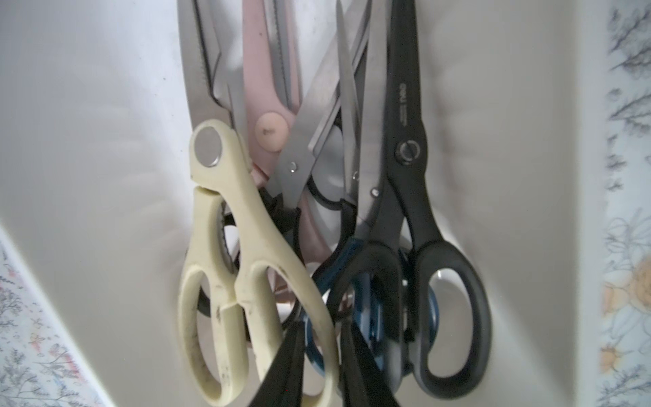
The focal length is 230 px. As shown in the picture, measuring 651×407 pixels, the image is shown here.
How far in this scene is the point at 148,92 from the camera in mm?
119

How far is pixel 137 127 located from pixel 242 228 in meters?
0.087

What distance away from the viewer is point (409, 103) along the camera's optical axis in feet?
0.302

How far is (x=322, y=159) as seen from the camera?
0.385ft

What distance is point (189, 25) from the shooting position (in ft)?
0.324

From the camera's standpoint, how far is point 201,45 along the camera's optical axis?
9.9cm

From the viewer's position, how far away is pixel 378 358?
98 mm

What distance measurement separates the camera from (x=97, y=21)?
0.103 metres

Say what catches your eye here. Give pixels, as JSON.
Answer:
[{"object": "dark blue handle", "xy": [314, 356]}]

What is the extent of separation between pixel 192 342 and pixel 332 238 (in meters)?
0.083

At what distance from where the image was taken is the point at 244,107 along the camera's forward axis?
11.4 centimetres

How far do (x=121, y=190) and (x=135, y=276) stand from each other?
0.037 m

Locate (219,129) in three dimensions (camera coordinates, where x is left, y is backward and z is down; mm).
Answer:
(37, -83, -25)

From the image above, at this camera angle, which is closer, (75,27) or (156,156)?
(75,27)

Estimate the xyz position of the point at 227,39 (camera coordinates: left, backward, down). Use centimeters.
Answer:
(4.4, -10.7, -7.2)

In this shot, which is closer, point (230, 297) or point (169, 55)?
point (230, 297)

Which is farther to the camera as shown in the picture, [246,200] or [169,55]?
[169,55]

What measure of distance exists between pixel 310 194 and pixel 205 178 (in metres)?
0.052
